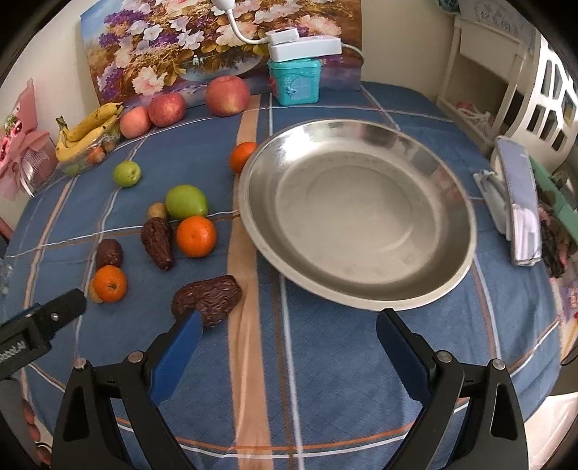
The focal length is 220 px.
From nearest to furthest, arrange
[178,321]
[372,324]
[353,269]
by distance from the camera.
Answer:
[178,321] < [372,324] < [353,269]

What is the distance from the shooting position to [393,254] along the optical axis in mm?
179

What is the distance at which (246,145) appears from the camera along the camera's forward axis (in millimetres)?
211

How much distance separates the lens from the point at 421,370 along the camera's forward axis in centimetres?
6.0

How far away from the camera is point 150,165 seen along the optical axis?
262mm

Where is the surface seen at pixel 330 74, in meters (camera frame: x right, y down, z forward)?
(0.082, -0.336, 0.327)

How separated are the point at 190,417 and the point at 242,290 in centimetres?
11.4

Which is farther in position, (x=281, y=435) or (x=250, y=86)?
(x=250, y=86)

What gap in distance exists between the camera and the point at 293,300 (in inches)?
6.51

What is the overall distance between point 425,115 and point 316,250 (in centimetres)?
38.1

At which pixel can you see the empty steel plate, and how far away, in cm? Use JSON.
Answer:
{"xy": [358, 300], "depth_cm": 13.1}

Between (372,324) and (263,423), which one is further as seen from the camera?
(372,324)

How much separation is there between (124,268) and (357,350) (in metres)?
0.231

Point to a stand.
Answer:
(520, 203)

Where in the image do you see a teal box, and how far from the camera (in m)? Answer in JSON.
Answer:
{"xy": [294, 81], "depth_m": 0.279}

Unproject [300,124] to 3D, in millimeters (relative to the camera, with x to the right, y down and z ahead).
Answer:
(14, -143, 228)

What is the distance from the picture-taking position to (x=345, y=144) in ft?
0.803

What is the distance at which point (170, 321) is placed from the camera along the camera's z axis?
0.523 feet

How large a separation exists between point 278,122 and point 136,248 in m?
0.246

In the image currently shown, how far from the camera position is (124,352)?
0.143m
